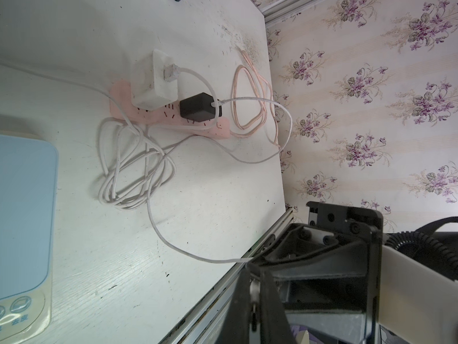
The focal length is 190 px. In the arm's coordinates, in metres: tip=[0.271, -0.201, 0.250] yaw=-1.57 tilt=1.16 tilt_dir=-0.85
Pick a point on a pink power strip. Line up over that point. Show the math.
Pink power strip: at (175, 120)
Going straight down, the gripper lands at: (69, 238)
Gap right in the image ≈ 0.101 m
Gap up in the image ≈ 0.162 m
Image right, in the arm's axes = (cos(yaw), sin(yaw)) = (cos(-1.57), sin(-1.57)) = (0.001, -1.000)
Image up, in the arm's axes = (-sin(yaw), cos(yaw)) = (1.000, 0.001)
Move = gap right × image right + gap up × image up = 0.101 × (0.001, -1.000) + 0.162 × (1.000, 0.001) = (0.162, -0.101) m
Goal = tip + move = (0.271, -0.201) + (0.162, -0.101) = (0.433, -0.302) m
Length of the move = √(0.162² + (-0.101)²) = 0.191 m
Already lined up (within 0.02 m)? 0.191 ≥ 0.02, so no
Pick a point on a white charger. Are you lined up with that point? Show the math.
White charger: at (155, 80)
Going straight down, the gripper lands at: (69, 238)
Gap right in the image ≈ 0.029 m
Gap up in the image ≈ 0.169 m
Image right, in the arm's axes = (cos(yaw), sin(yaw)) = (cos(-1.57), sin(-1.57)) = (0.001, -1.000)
Image up, in the arm's axes = (-sin(yaw), cos(yaw)) = (1.000, 0.001)
Move = gap right × image right + gap up × image up = 0.029 × (0.001, -1.000) + 0.169 × (1.000, 0.001) = (0.169, -0.029) m
Goal = tip + move = (0.271, -0.201) + (0.169, -0.029) = (0.440, -0.230) m
Length of the move = √(0.169² + (-0.029)²) = 0.171 m
Lined up (within 0.02 m)? 0.171 ≥ 0.02, so no
